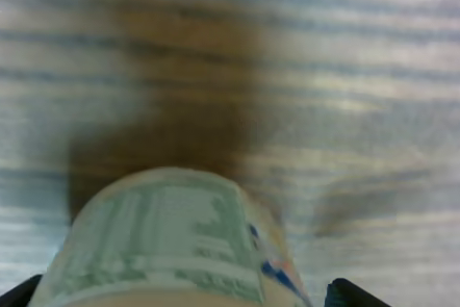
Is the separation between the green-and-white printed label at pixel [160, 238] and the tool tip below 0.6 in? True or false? false
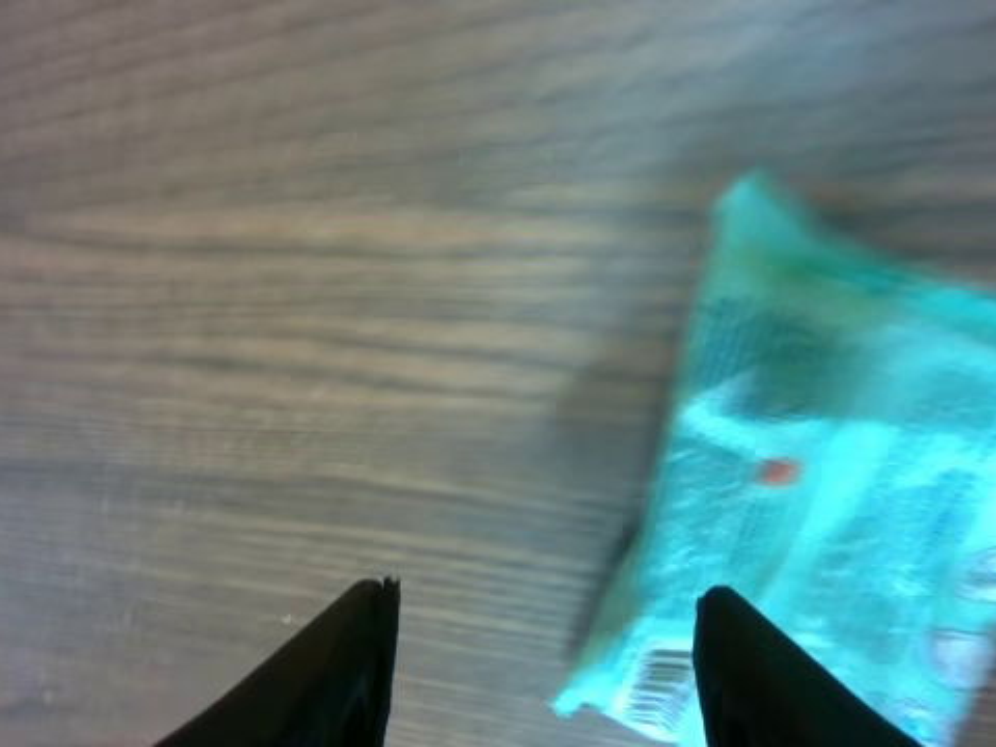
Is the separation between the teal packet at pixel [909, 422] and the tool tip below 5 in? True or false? true
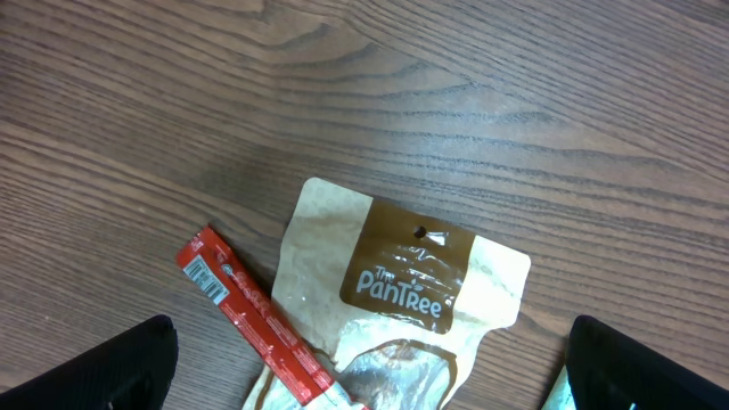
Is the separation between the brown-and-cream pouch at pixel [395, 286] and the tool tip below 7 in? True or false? true
